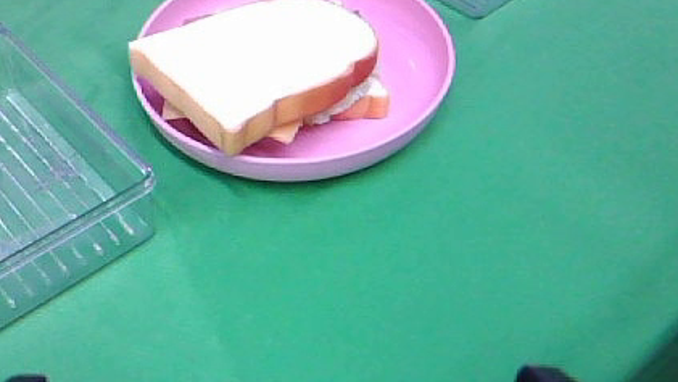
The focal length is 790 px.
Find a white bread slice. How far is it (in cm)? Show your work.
Location: (252, 68)
Edges: (170, 101), (374, 35)
Span in pixels = √((374 - 170)² + (101 - 35)²) = 214 px
Actual span ≈ 13.6 cm
Distance = focal length · actual span / span in pixels = 790 · 13.6 / 214 = 50.2 cm
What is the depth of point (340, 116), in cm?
51.1
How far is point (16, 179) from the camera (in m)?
0.495
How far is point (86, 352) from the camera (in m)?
0.415
